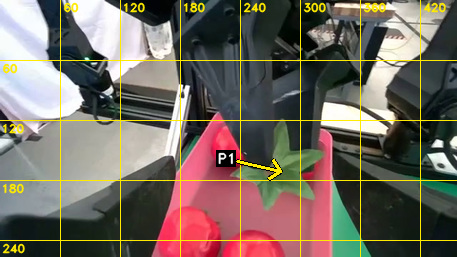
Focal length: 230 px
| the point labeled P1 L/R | right |
